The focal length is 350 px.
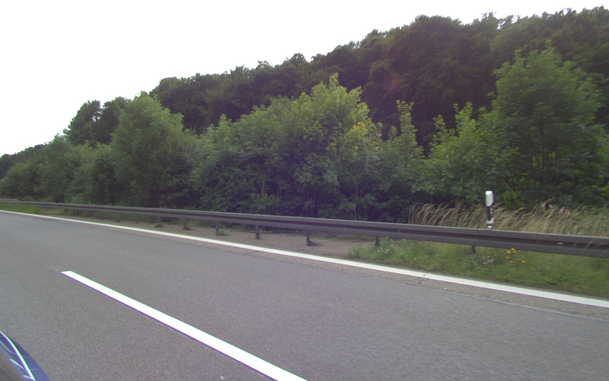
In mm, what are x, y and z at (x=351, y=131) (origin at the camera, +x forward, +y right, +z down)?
(12739, 1728, -2117)

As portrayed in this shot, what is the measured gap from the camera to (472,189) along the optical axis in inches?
458

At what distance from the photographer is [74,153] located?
28.0 m

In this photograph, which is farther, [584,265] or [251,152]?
[251,152]

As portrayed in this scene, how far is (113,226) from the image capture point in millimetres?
14339

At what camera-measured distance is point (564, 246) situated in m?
5.47

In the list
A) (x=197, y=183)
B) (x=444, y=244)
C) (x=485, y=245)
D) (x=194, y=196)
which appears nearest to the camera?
(x=485, y=245)

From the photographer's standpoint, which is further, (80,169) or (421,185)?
(80,169)

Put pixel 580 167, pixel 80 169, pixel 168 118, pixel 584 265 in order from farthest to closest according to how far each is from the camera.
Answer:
pixel 80 169
pixel 168 118
pixel 580 167
pixel 584 265

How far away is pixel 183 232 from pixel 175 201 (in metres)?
5.15

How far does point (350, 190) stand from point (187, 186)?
810 centimetres

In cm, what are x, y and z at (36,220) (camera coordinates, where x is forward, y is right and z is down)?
(1846, -1468, 161)

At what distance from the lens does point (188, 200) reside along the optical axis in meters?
18.8

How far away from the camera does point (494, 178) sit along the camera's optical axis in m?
11.3

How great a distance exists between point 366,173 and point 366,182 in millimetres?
1145

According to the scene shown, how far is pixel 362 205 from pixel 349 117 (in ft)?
11.3

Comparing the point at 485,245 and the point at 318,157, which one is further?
the point at 318,157

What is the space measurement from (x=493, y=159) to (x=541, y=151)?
3096 mm

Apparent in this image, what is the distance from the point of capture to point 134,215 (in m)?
14.9

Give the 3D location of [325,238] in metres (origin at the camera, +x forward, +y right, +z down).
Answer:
(11.68, 0.70, 1.56)

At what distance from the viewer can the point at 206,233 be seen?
40.1 ft

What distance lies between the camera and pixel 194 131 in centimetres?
1842

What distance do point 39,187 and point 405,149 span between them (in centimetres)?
3220
